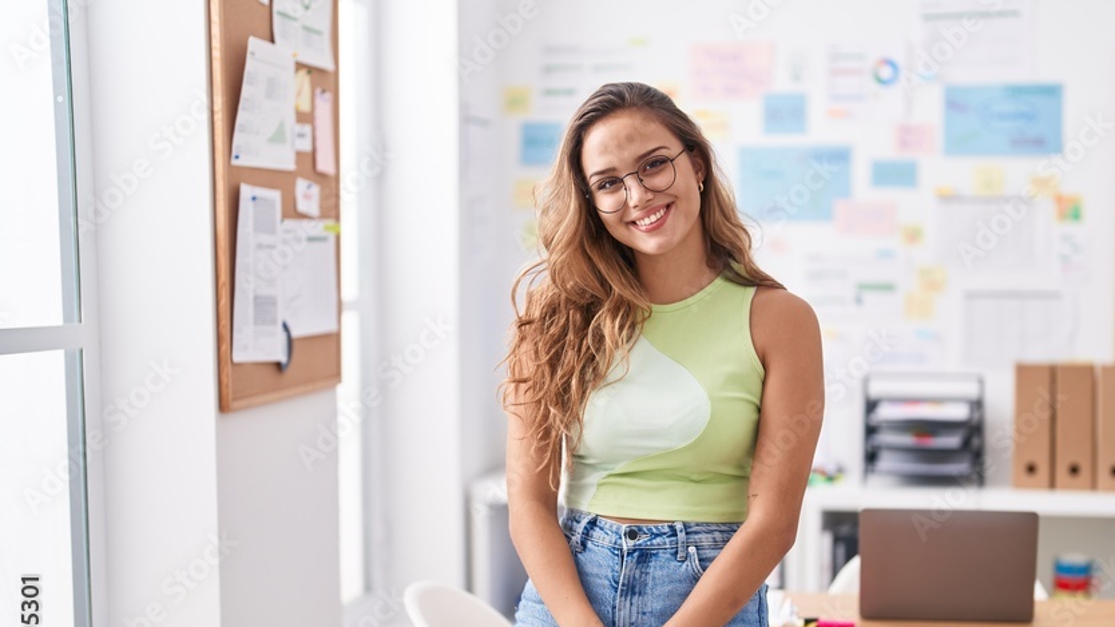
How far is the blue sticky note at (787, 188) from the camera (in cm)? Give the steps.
Edge pixels: (738, 183), (851, 183)
Real size ≈ 31.3 cm
Size in the image = 851 - 738 = 113 px
Focal length ≈ 1380 px
Distance = focal length * real size / size in the image = 1380 * 31.3 / 113 = 382.2 cm
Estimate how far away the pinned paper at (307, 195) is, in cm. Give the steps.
Edge pixels: (308, 179), (307, 217)
Real size ≈ 7.0 cm
Size in the image = sqrt((308 - 307)^2 + (217 - 179)^2) = 38 px
Distance = focal length * real size / size in the image = 1380 * 7.0 / 38 = 254.2 cm
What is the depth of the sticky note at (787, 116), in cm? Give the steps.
Edge pixels: (763, 113), (807, 113)
Real size ≈ 12.2 cm
Size in the image = 807 - 763 = 44 px
Distance = focal length * real size / size in the image = 1380 * 12.2 / 44 = 382.6 cm
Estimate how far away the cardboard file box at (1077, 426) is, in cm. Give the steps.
Edge pixels: (1074, 363), (1073, 489)
Real size ≈ 31.8 cm
Size in the image = sqrt((1074 - 1073)^2 + (489 - 363)^2) = 126 px
Distance = focal length * real size / size in the image = 1380 * 31.8 / 126 = 348.3 cm
